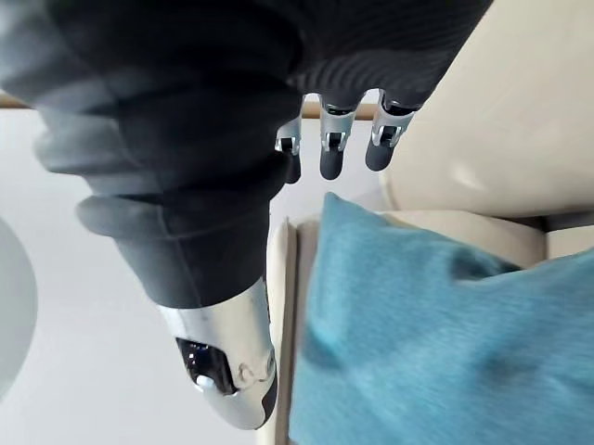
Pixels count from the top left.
Q1. The spot at [259, 348] and the spot at [355, 65]: which is further from the camera?
A1. Between the spot at [355, 65] and the spot at [259, 348], the one that lies farther from the camera is the spot at [259, 348].

Q2. How far is the spot at [97, 208] away from the spot at [254, 93]? No need to be exact.
A2. The distance of the spot at [97, 208] from the spot at [254, 93] is about 42 mm.

Q3. How much distance separates the camera from the spot at [254, 93]? No need to be exact.
A3. The spot at [254, 93] appears at a camera distance of 50 mm.

Q4. Need depth of the spot at [411, 53] from the camera. No need to be exact.
A4. In camera coordinates, the spot at [411, 53] has a depth of 65 mm.

